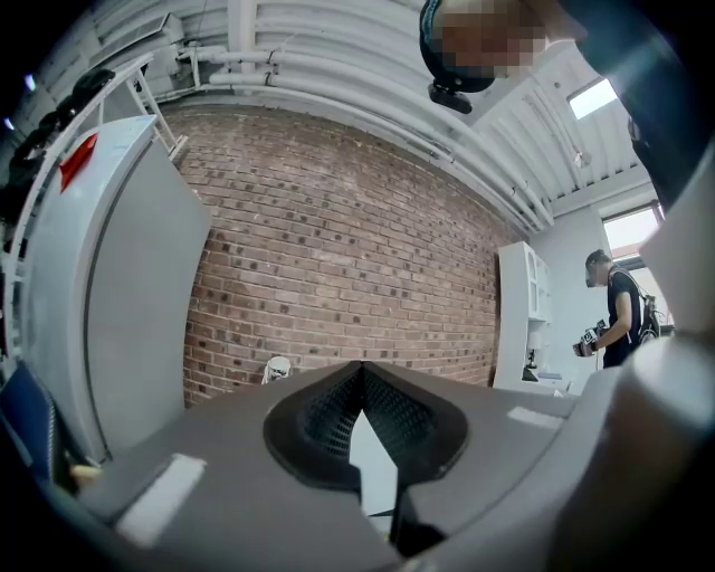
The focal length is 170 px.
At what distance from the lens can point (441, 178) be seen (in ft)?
4.017

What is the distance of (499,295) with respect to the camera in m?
1.294

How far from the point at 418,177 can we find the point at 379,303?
99.9cm

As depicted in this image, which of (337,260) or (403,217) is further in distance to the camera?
(403,217)

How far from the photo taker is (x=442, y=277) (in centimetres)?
105.7

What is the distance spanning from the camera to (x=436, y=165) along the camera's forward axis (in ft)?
4.040

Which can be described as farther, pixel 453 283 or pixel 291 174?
pixel 453 283

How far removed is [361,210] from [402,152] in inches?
28.52

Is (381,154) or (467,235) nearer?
(381,154)

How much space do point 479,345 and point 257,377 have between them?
1.492 metres

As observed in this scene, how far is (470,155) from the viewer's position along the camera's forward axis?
1.021 meters

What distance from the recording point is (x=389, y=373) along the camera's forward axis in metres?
0.092

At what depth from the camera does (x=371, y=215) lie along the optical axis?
3.057ft

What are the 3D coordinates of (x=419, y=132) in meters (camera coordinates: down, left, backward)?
(-1.091, -0.440, -0.949)

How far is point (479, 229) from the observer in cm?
130.2

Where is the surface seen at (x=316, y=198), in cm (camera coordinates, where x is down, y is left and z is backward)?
(-44.9, 22.4, -83.5)

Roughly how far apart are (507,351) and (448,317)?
0.683 meters

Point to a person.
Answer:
(620, 318)
